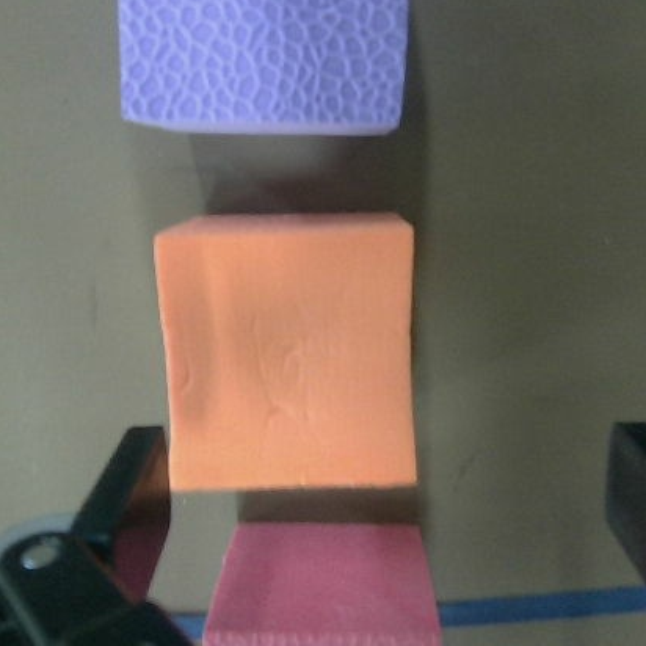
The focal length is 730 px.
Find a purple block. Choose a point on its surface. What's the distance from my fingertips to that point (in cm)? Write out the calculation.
Where the fingertips would meet: pixel (386, 444), depth ≈ 15.9 cm
Purple block: pixel (264, 2), depth ≈ 15.0 cm
Ahead = object depth − fingertip depth = 15.0 − 15.9 = -0.9 cm
Right of the fingertips ≈ -2.6 cm
Down from the fingertips ≈ -9.3 cm
Distance = √(ahead² + right² + down²) = √((-0.9)² + (-2.6)² + (-9.3)²) = 9.7 cm
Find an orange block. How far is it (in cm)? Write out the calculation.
Pixel: (287, 308)
Edge pixels: (167, 353), (410, 349)
Apparent size = √((410 − 167)² + (353 − 349)²) = 243 px
Real size ≈ 5.5 cm
Distance = focal length × real size ÷ apparent size = 730 × 5.5 ÷ 243 = 16.5 cm
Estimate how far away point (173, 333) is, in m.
0.164
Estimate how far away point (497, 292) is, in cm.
22.5
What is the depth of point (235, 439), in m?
0.168
